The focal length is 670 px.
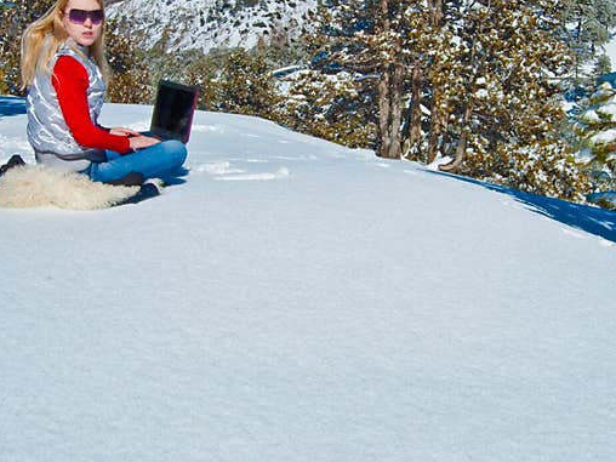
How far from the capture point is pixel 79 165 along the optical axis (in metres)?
5.14

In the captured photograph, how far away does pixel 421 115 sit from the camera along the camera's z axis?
21863 mm

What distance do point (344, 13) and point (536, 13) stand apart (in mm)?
5989

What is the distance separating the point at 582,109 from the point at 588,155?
1.47 m

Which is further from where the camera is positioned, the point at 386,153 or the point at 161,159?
the point at 386,153

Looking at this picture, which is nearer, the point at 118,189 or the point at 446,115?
the point at 118,189

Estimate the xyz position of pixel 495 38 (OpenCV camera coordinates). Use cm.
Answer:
(549, -565, 1910)

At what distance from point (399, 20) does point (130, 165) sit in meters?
15.7

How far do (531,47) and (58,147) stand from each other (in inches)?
674

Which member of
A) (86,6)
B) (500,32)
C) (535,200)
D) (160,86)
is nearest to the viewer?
(86,6)

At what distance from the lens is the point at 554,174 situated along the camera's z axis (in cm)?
1826

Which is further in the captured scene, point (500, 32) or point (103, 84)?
point (500, 32)

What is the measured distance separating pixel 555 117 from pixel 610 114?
14638 millimetres

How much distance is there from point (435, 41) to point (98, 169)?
14.9m

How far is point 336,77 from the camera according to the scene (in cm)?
1950

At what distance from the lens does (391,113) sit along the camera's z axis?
21.5 metres

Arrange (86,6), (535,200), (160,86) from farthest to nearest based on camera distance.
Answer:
(535,200)
(160,86)
(86,6)

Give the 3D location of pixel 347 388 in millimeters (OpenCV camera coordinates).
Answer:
(166, 647, 2809)

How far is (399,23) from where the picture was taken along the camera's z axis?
64.4ft

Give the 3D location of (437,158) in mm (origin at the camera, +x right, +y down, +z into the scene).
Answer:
(4245, -2407, 21706)

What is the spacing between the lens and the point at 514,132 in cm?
1973

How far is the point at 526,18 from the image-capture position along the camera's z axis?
19.1m

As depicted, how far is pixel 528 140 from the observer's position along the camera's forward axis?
19.4 m
